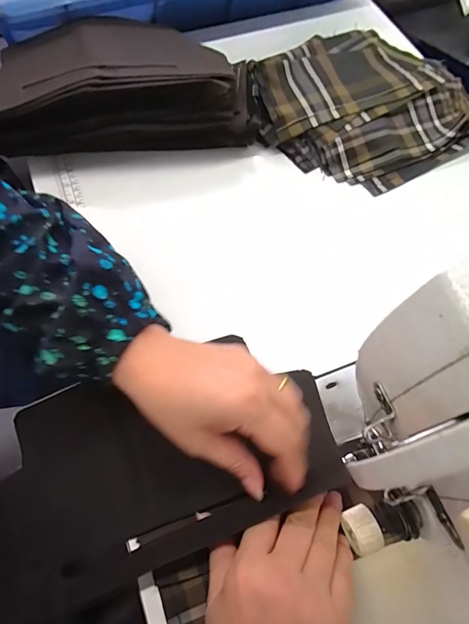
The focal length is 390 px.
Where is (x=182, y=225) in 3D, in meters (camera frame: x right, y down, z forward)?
(-0.062, -0.101, 0.467)

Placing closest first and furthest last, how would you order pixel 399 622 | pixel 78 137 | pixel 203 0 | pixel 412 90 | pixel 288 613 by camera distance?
1. pixel 288 613
2. pixel 399 622
3. pixel 78 137
4. pixel 412 90
5. pixel 203 0

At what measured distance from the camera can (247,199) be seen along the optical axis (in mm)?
462

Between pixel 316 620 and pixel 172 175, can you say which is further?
pixel 172 175

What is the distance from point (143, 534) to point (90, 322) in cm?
16.3

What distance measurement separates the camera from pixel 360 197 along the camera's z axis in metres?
0.445

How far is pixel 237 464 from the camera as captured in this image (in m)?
0.260

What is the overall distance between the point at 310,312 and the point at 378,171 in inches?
6.96

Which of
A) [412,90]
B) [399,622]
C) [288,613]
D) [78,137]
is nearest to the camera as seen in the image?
[288,613]

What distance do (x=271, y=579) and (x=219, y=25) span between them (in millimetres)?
663

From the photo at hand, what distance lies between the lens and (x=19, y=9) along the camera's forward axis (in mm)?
455

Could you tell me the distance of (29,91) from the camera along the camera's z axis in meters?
0.394

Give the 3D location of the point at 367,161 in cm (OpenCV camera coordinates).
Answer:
(15.0, -16.8, 44.8)

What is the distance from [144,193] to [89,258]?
22.1 centimetres

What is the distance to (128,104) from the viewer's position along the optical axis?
40.3 cm

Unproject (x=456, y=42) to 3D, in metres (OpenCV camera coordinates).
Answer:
(0.655, -0.791, 1.194)

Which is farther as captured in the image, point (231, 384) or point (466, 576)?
point (466, 576)

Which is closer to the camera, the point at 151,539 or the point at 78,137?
the point at 151,539

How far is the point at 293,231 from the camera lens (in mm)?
467

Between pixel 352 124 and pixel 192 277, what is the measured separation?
0.252 meters

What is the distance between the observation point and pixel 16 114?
38.7 cm

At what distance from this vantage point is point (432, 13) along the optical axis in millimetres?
1358

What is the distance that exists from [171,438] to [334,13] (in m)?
0.645
